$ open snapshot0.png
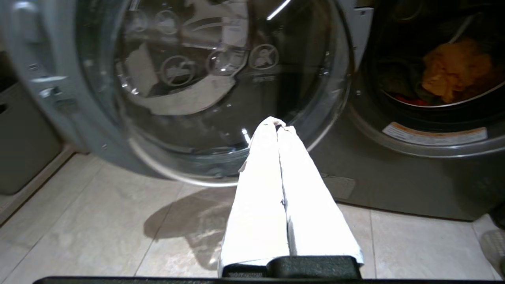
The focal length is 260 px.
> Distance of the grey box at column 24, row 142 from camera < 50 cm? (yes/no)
no
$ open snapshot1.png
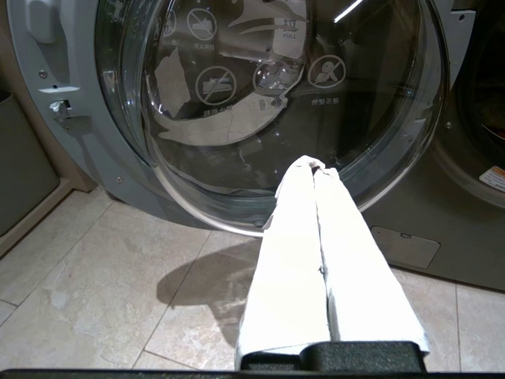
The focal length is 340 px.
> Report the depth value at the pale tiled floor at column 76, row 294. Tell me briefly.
Around 85.5 cm.
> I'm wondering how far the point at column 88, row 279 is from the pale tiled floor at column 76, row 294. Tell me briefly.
It's about 4.3 cm.
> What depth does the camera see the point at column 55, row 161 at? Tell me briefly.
Estimated at 103.9 cm.
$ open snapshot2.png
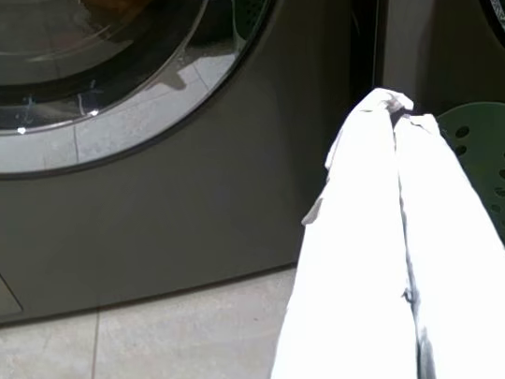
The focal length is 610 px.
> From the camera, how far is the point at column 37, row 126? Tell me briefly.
Approximately 66.0 cm.
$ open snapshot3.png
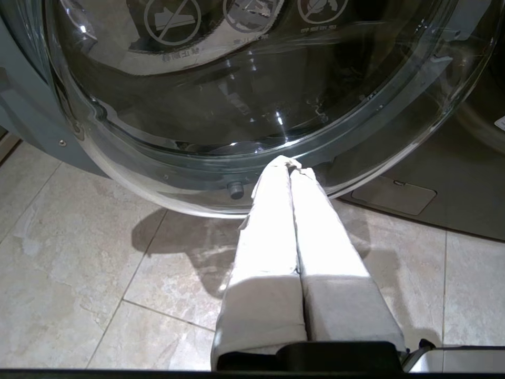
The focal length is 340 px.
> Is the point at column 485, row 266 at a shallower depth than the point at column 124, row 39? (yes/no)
no
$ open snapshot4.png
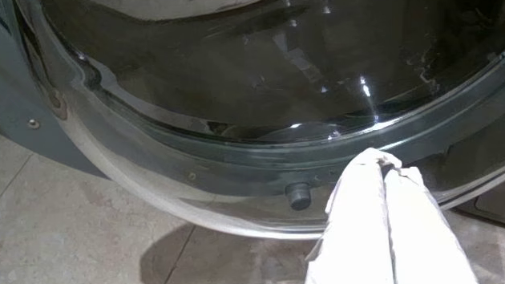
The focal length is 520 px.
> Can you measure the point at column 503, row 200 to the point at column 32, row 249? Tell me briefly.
Close to 72.3 cm.
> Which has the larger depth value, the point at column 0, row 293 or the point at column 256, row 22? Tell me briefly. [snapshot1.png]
Probably the point at column 0, row 293.
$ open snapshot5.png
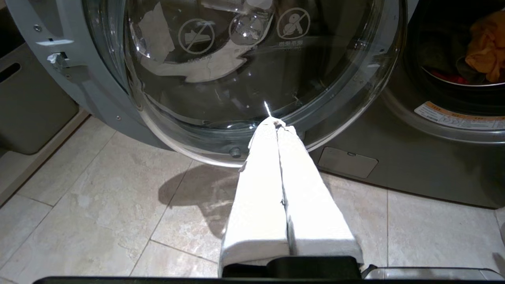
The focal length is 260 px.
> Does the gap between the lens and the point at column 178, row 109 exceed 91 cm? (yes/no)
no
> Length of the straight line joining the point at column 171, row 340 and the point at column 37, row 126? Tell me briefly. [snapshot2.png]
About 34.2 cm.
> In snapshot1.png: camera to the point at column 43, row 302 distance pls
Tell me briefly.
Estimated at 84.7 cm.
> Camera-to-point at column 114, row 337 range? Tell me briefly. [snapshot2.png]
85.5 cm from the camera.
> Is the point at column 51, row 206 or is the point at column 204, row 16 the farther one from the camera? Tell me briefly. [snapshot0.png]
The point at column 51, row 206 is the farther one.
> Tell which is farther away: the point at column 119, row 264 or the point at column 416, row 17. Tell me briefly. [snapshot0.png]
That would be the point at column 416, row 17.
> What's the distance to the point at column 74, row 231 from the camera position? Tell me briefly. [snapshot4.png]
Its depth is about 86.6 cm.
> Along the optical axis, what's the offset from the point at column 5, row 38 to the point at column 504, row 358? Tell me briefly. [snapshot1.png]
Depth difference is -11.5 cm.
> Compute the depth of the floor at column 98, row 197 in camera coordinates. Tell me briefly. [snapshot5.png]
Somewhere near 80.6 cm.
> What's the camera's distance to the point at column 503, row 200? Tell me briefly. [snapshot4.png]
Approximately 71.7 cm.
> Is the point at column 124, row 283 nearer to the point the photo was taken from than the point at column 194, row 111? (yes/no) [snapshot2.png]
no
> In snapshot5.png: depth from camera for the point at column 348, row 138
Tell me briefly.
Approximately 70.5 cm.
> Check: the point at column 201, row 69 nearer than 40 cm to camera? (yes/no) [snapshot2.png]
no
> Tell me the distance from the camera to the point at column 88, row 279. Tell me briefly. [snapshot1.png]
Close to 88.1 cm.
